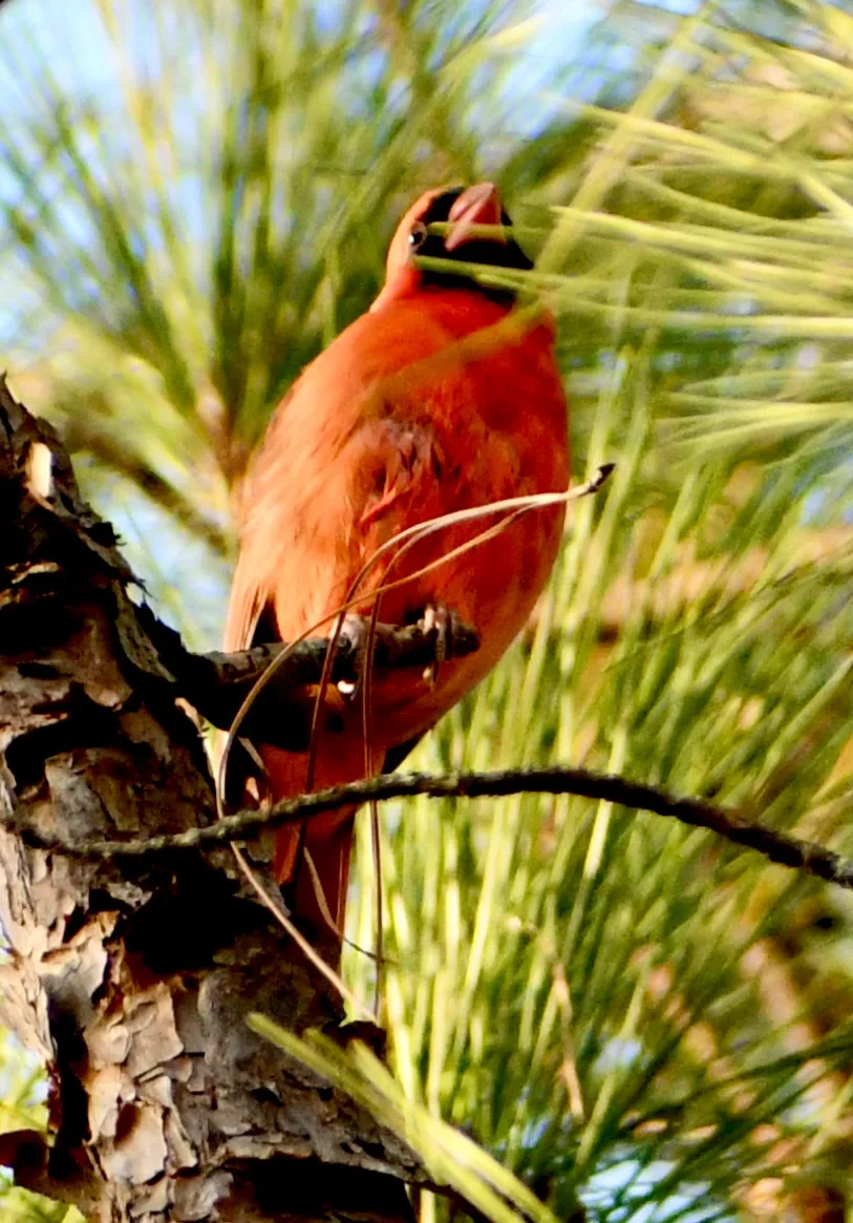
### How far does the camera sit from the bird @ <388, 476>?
Close to 25.6 in.

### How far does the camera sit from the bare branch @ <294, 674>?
Close to 21.0 in.

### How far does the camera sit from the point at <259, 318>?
Close to 26.1 in.

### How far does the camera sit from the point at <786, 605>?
Close to 20.7 in.

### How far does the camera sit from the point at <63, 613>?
Close to 20.1 in.

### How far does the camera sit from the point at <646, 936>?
Close to 21.1 in.

